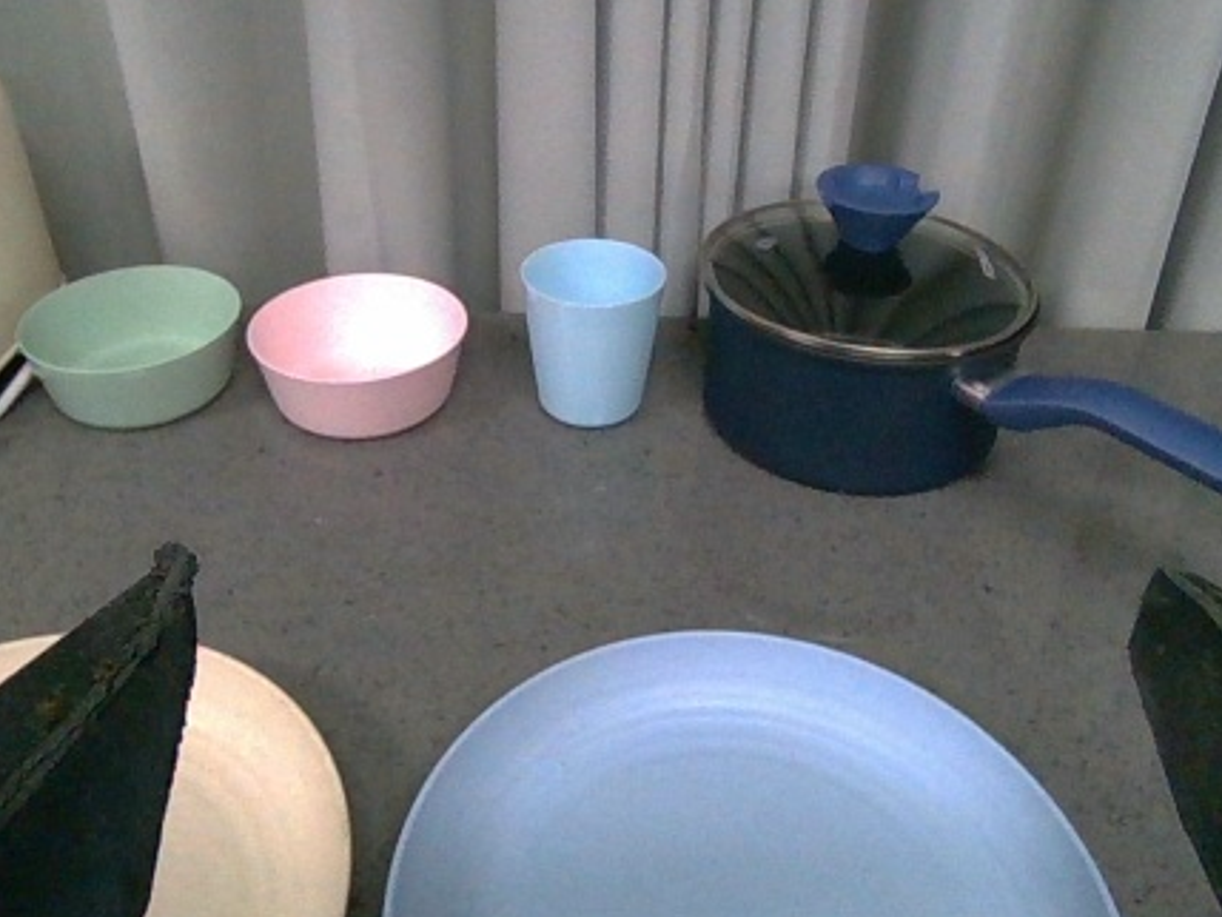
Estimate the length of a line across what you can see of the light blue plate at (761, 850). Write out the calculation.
Real size: about 21.5 cm
Edge pixels: (405, 823), (1069, 823)
Apparent size = 1069 - 405 = 664 px
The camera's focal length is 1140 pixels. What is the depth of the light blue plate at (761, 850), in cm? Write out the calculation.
Depth = focal length * real size / apparent size = 1140 * 21.5 / 664 = 36.9 cm
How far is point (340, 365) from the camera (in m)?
0.656
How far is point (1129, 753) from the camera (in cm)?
43.1
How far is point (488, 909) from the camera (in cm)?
36.0
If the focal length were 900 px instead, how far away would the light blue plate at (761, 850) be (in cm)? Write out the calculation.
Depth = focal length * real size / apparent size = 900 * 21.5 / 664 = 29.1 cm
